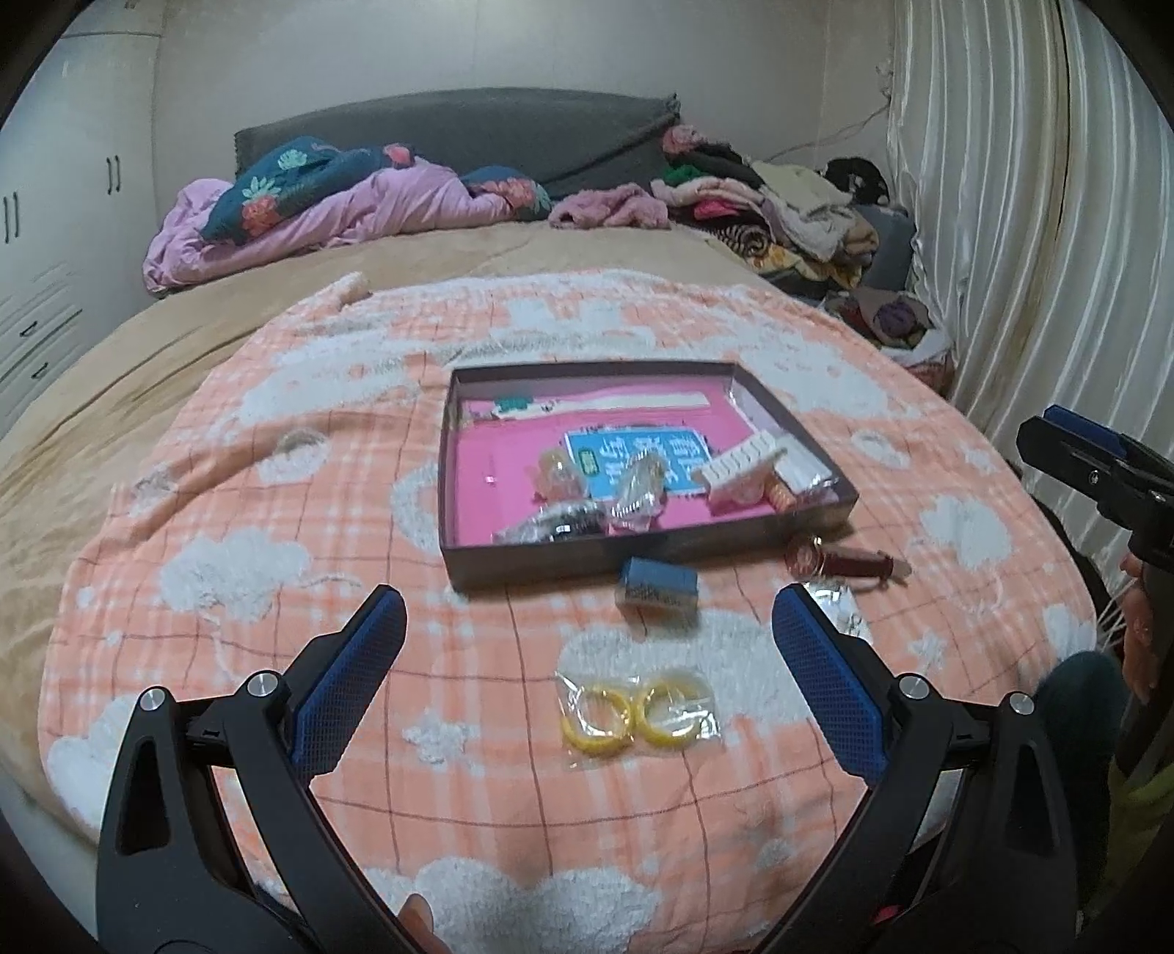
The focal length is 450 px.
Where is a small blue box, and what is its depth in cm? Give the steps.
Pixel: (654, 585)
Edge pixels: (656, 608), (660, 562)
Apparent size = sqrt((660 - 656)**2 + (608 - 562)**2) = 46 px
True size ~ 2.7 cm
Depth = focal length * true size / apparent size = 450 * 2.7 / 46 = 26.4 cm
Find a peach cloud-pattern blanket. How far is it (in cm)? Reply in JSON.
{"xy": [256, 558], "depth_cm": 25.9}
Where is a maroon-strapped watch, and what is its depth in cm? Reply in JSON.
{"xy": [844, 563], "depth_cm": 27.2}
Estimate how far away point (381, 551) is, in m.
0.280
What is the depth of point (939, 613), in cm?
25.5
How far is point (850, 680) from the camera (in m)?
0.069
